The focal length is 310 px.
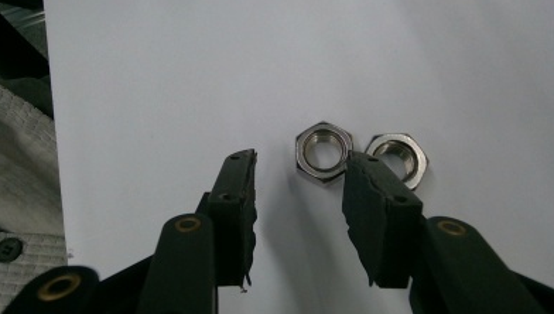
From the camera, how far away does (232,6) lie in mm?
144

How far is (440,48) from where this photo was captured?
12.6 centimetres

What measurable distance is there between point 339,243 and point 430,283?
50 millimetres

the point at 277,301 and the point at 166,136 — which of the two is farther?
the point at 166,136

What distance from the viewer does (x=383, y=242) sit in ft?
0.227

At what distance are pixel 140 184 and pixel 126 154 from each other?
16 mm

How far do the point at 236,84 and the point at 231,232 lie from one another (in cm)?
8.0

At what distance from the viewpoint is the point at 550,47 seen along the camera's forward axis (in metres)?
0.121

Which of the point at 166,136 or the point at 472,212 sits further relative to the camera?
the point at 166,136

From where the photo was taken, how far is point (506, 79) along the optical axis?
0.392ft

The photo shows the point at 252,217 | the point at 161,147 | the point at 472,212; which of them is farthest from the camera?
the point at 161,147

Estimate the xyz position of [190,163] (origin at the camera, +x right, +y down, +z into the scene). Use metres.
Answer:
(-0.036, 0.003, 0.127)

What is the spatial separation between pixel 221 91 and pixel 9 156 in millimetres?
199

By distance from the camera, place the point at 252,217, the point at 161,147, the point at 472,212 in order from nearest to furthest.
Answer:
1. the point at 252,217
2. the point at 472,212
3. the point at 161,147

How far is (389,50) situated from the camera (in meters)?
0.129

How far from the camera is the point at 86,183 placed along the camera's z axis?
131mm

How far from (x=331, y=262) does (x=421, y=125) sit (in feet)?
0.205

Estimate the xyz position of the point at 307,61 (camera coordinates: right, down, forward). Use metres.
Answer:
(0.013, -0.041, 0.132)

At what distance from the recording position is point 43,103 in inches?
9.51

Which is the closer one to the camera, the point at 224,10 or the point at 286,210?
the point at 286,210

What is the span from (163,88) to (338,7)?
0.285 ft

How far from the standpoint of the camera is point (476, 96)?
0.392 feet

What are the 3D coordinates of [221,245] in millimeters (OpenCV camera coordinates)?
(-13, 21, 71)
